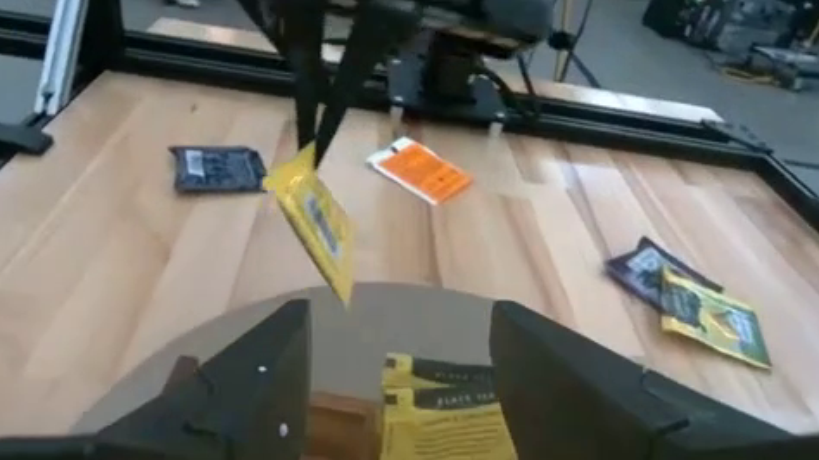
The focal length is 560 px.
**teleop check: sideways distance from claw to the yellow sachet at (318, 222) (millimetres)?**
left by 25 millimetres

